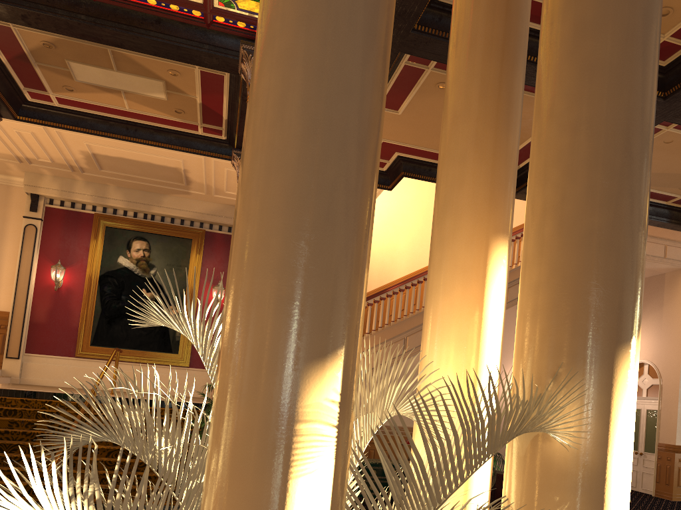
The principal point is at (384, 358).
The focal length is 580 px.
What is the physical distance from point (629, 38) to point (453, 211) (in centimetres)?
94

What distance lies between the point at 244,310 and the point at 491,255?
1321 mm

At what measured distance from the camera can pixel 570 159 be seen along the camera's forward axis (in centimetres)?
160

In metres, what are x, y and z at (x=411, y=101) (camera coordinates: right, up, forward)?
(0.32, 3.72, 8.39)

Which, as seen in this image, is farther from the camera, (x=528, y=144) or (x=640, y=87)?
(x=528, y=144)

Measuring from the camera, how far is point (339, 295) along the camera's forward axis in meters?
1.35

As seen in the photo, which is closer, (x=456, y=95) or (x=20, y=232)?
(x=456, y=95)

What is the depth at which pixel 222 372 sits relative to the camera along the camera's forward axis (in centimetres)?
136

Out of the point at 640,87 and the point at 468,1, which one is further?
the point at 468,1

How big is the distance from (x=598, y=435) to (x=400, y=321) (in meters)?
10.6

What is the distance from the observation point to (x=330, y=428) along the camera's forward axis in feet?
4.41

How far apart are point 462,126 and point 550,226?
40.1 inches

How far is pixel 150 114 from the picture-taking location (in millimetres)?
9433

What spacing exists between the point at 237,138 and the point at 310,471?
9289 mm

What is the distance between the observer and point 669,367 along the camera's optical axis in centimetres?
1449

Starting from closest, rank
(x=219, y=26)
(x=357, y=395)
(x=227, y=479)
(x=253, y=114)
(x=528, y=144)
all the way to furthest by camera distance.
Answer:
(x=227, y=479) < (x=253, y=114) < (x=357, y=395) < (x=219, y=26) < (x=528, y=144)

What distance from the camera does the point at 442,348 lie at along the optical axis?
7.74ft

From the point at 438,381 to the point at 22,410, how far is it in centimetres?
928

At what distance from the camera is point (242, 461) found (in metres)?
1.29

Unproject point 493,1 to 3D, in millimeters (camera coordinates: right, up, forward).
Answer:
(433, 1502, 2434)

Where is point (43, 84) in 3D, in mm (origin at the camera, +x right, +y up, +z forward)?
(-5248, 4146, 8762)

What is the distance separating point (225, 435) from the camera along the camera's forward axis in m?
1.32

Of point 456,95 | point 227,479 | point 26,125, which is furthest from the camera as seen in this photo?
point 26,125
